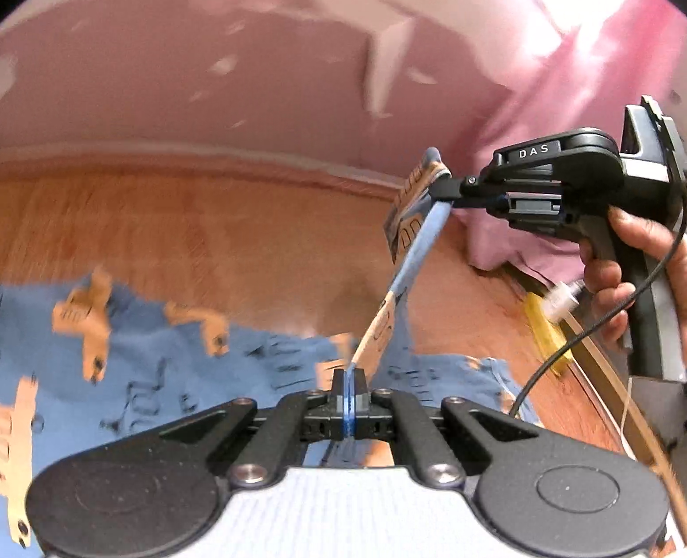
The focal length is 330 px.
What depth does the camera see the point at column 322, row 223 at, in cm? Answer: about 40 centimetres
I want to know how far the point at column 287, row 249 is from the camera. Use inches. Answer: about 13 inches
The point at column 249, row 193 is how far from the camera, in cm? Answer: about 38 centimetres
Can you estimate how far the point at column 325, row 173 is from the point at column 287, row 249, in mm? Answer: about 221 millimetres
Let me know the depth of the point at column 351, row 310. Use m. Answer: about 0.31 metres
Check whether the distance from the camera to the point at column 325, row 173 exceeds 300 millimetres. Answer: yes
